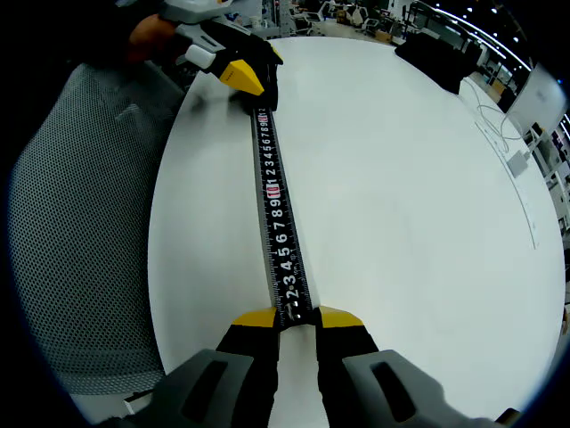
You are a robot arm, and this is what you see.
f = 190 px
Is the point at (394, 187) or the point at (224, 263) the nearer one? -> point at (224, 263)
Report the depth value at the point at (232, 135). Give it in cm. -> 19.2
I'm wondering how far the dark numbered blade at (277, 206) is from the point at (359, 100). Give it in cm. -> 20.2
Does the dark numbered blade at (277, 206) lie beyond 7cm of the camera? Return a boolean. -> true
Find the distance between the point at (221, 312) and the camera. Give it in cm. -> 12.6
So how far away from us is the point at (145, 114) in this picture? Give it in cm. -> 18.1
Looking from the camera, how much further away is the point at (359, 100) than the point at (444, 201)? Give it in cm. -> 6.0
